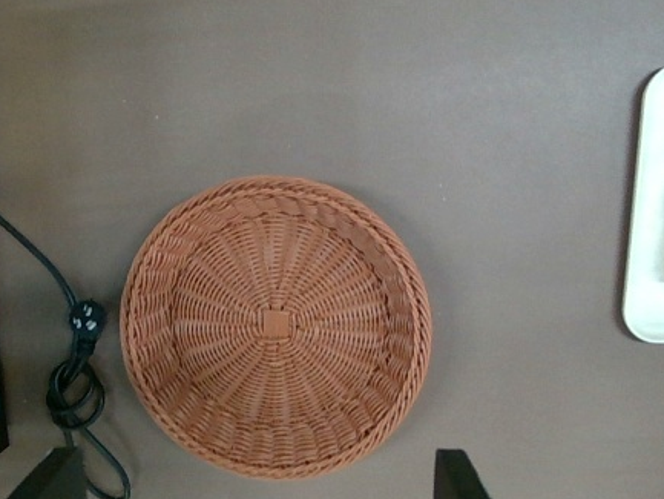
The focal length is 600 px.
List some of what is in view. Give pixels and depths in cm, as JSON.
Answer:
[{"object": "reddish-brown wicker basket", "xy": [276, 324], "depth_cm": 59.0}]

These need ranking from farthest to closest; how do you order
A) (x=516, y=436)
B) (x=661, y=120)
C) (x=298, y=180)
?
(x=516, y=436)
(x=661, y=120)
(x=298, y=180)

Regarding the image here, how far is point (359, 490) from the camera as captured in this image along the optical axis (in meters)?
0.632

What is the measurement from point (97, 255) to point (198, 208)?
0.144 m

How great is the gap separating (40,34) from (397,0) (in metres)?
0.346

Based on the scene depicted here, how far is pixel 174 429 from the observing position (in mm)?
567

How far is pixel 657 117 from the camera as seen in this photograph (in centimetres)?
56.9

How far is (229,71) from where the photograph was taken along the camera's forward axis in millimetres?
574

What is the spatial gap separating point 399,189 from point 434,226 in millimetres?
50

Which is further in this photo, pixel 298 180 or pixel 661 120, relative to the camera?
pixel 661 120

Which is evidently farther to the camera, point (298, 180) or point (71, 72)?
point (71, 72)

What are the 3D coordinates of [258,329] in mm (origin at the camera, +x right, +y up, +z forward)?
(-74, -80, 592)

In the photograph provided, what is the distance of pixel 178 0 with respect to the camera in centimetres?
56.6

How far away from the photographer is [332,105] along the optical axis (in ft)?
1.892

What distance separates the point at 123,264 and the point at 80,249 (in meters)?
0.047

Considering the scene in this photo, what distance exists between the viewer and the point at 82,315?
1.907 ft

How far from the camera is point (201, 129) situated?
0.582 meters

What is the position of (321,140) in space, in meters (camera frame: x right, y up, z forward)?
(-0.011, 0.105, 0.581)
